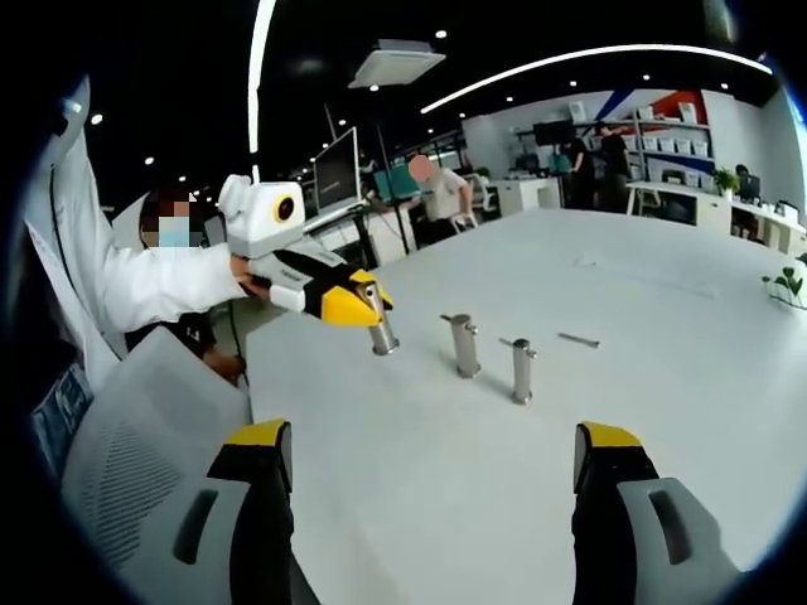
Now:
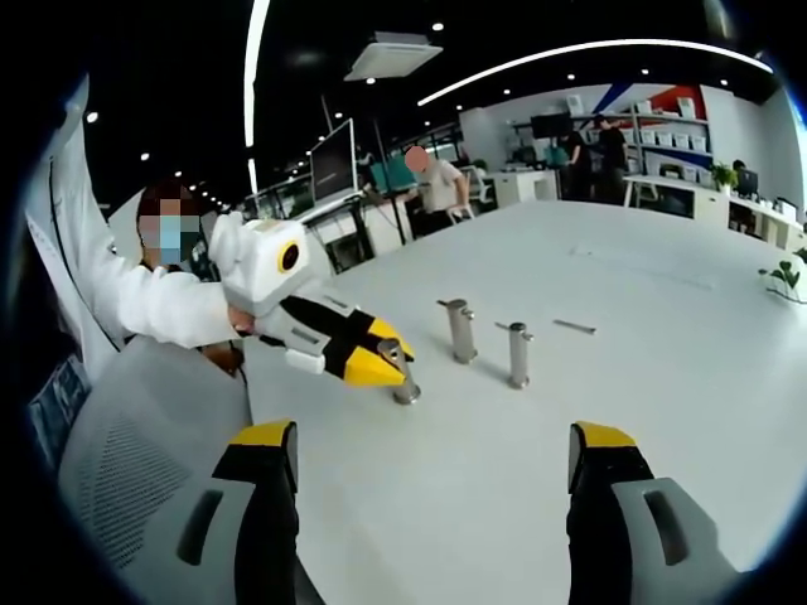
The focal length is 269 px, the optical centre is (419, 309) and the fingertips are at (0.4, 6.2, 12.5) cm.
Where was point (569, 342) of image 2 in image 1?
[573, 355]
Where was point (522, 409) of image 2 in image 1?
[526, 423]
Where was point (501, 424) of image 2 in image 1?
[504, 438]
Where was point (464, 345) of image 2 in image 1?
[468, 359]
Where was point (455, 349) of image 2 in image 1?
[459, 363]
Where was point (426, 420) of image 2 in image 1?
[429, 431]
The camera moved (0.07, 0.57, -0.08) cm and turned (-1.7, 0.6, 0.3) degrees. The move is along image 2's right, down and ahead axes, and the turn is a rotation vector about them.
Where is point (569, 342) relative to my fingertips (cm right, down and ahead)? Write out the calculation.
Same point in image 1: (573, 355)
Lens distortion: too large to triangulate
Depth ≈ 25.2 cm
Right of the camera ≈ 15.9 cm
Down from the camera ≈ 3.5 cm
Offset = (right, down, depth) - fingertips = (15.9, 3.5, 25.2) - (0.4, 6.2, 12.5) = (15.5, -2.7, 12.7) cm
Between the fingers? no
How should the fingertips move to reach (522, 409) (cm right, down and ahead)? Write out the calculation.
Same point in image 1: (526, 423)
Lens distortion: too large to triangulate
Depth ≈ 20.0 cm
Right of the camera ≈ 8.5 cm
Down from the camera ≈ 8.3 cm
Offset = (right, down, depth) - fingertips = (8.5, 8.3, 20.0) - (0.4, 6.2, 12.5) = (8.1, 2.1, 7.5) cm
Between the fingers? no
